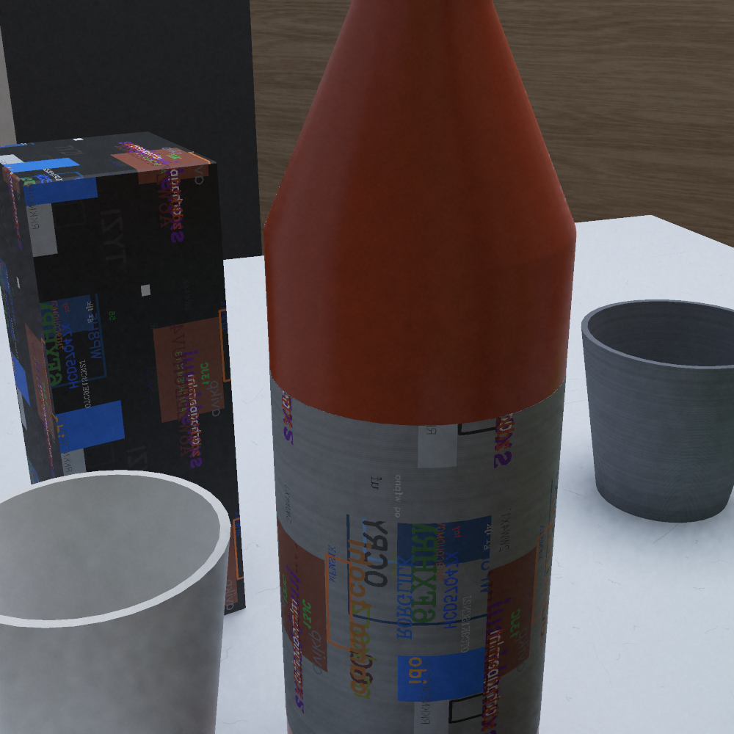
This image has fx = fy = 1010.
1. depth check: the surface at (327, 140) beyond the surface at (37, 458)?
Nope
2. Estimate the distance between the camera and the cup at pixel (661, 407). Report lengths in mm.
About 440mm
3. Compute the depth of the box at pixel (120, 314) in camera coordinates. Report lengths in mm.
About 341mm
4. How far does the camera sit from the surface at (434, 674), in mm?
About 252mm
